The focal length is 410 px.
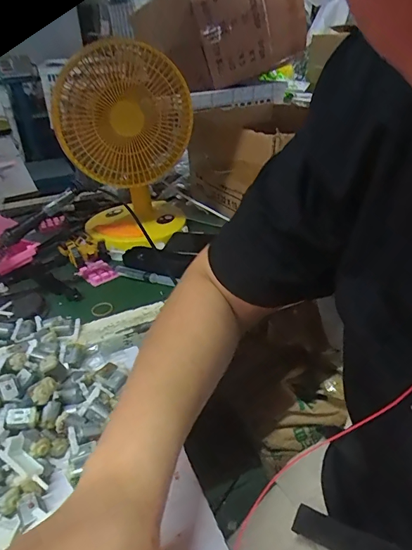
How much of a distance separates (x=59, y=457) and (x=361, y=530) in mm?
273

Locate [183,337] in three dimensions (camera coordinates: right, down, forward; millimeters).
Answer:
(-20, 53, 349)

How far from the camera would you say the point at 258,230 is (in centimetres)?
32.8

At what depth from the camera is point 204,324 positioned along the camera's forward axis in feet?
1.20

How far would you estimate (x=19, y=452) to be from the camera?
36.6cm

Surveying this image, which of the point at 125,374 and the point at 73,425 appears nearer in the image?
the point at 73,425

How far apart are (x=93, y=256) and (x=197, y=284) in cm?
36.1

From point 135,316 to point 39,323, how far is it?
127 mm

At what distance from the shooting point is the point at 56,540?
0.21 m

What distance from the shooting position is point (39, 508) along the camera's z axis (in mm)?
330

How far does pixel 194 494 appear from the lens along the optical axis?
33.8 cm

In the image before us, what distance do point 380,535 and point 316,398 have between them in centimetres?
64.2

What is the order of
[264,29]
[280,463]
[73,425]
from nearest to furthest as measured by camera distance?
[73,425] < [280,463] < [264,29]

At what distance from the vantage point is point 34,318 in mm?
545

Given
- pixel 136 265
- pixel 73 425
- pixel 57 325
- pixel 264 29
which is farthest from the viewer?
pixel 264 29

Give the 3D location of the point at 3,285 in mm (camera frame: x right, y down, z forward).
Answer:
(-323, 17, 651)

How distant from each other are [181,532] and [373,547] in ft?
0.50

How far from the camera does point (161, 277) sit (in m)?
0.63

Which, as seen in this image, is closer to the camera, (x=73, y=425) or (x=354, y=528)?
(x=354, y=528)

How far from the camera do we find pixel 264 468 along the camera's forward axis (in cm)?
108.3

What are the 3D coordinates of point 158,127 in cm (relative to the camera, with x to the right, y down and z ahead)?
(-7.8, -24.1, 66.7)

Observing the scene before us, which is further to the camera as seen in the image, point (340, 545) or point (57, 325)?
point (57, 325)

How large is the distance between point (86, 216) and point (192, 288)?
0.55m
